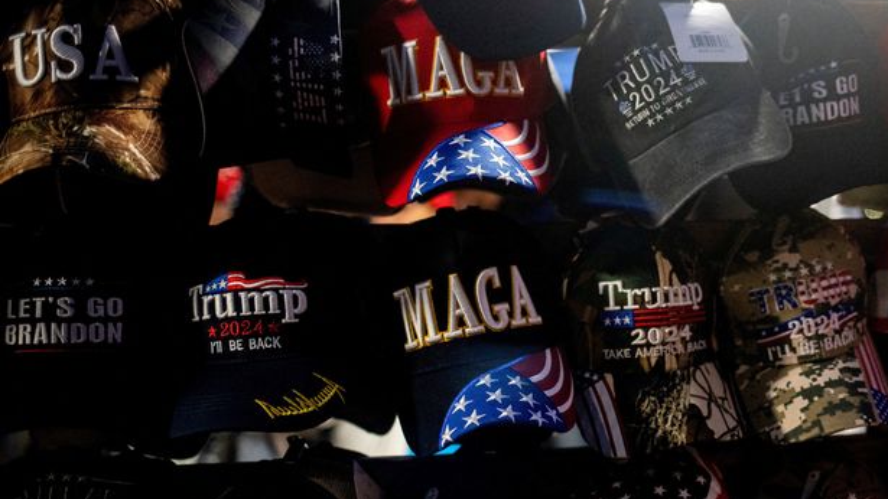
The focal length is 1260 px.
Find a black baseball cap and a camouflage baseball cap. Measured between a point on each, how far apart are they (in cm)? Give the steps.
Black baseball cap: pixel (474, 329), depth ≈ 106.7 cm
Camouflage baseball cap: pixel (802, 329), depth ≈ 114.4 cm
Difference across the image ≈ 29.1 cm
Depth difference = 114.4 - 106.7 = 7.7 cm
Straight-line distance = √(difference across the image² + depth difference²) = √(29.1² + 7.7²) = 30.1 cm
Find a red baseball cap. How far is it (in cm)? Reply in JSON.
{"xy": [449, 110], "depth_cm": 110.2}
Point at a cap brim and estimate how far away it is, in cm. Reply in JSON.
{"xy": [273, 398], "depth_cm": 101.0}
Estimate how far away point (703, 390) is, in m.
1.119
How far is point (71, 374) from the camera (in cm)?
100.1
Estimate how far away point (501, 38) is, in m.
1.091
